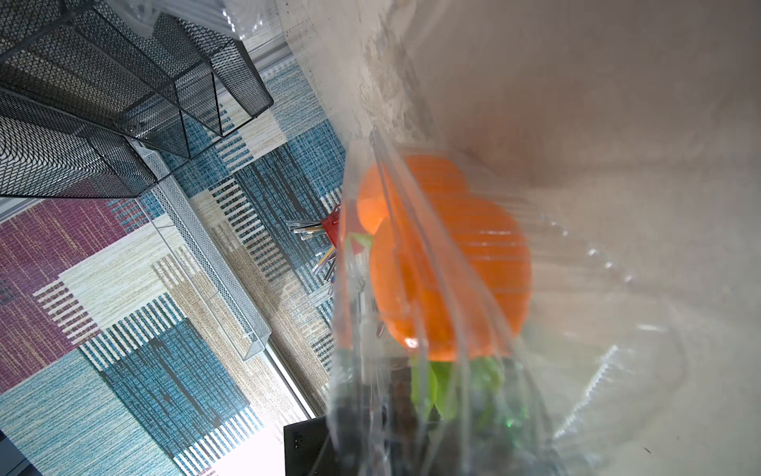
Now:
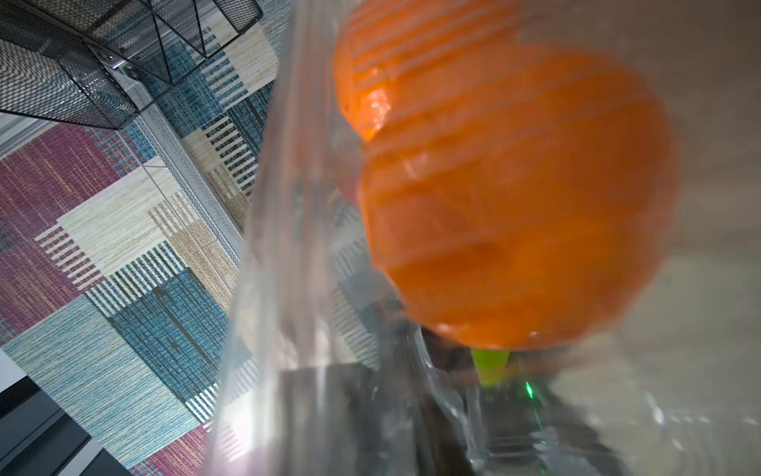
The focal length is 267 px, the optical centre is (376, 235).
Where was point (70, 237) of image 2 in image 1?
[70, 291]
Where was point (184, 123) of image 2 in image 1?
[192, 184]
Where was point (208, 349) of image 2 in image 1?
[201, 400]
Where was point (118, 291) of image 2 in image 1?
[113, 344]
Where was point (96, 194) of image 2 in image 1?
[101, 249]
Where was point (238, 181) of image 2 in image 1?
[240, 235]
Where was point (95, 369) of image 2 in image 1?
[80, 427]
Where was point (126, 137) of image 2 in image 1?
[139, 199]
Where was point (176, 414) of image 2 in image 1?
[163, 472]
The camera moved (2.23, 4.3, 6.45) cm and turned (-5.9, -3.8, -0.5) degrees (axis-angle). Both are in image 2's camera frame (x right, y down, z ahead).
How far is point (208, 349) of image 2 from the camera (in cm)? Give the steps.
In image 1: (201, 400)
Lens distortion: small, but non-square pixels can throw off triangulation
Depth ≈ 64.3 cm
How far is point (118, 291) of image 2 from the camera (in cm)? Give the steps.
In image 1: (113, 344)
Lens distortion: small
With the camera's turn undone = (113, 344) rotated by (5.9, 3.8, 0.5) degrees = (153, 306)
Parallax in x = 153 - 118 = 35 px
Pixels from centre = 153 - 376 = -223 px
Depth = (focal length * move right - pixels from centre * move ahead) / parallax = (267 * 2.23 - (-223) * 6.45) / 35 = (595.41 - (-1438.35)) / 35 = 2033.76 / 35 = 58.1 cm
